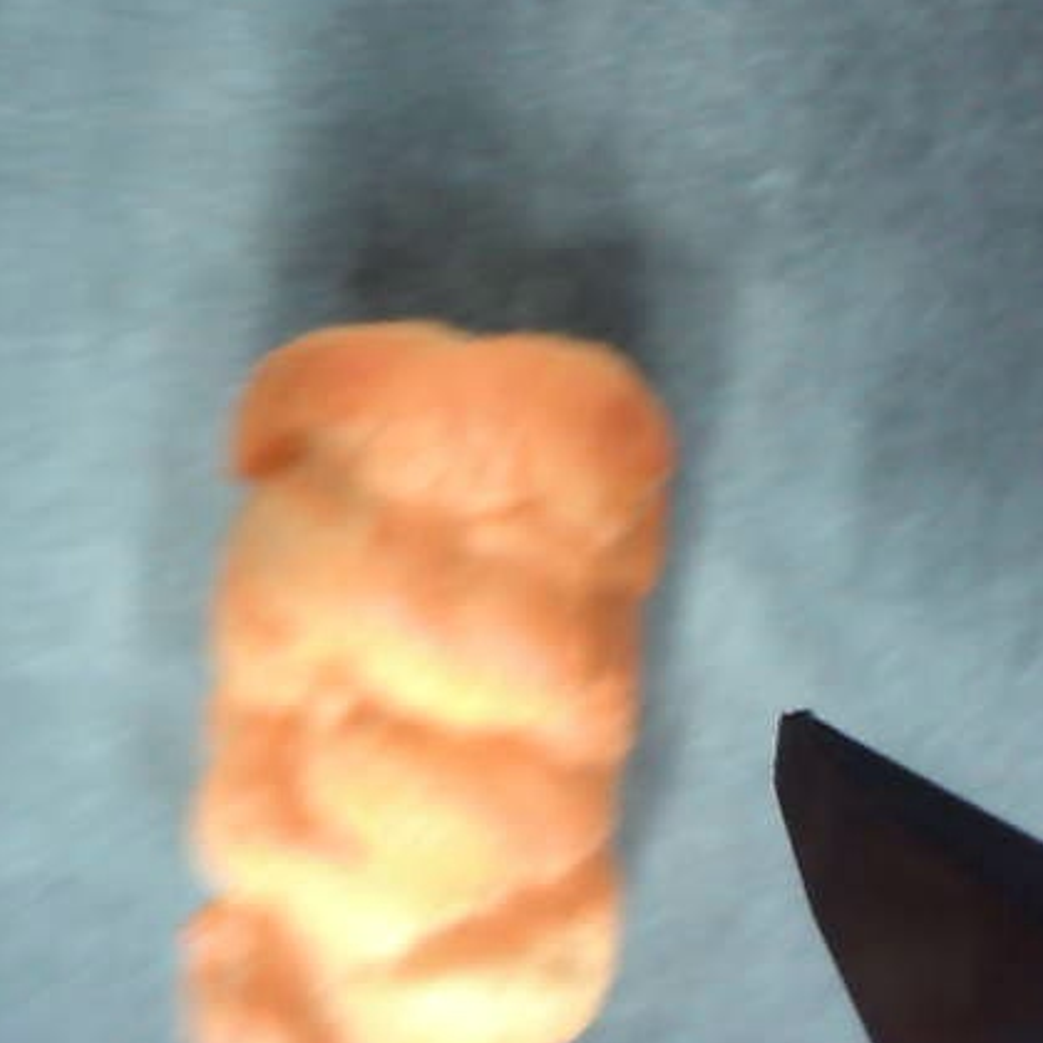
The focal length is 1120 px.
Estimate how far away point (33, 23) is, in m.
0.173
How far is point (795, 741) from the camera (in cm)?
11.8
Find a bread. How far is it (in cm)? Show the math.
Location: (443, 559)
Edge pixels: (217, 689), (631, 737)
Size in the image = √((631 - 217)² + (737 - 689)²) = 417 px
Physical size ≈ 5.4 cm
Depth = focal length · physical size / size in the image = 1120 · 5.4 / 417 = 14.5 cm
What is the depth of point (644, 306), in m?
0.159
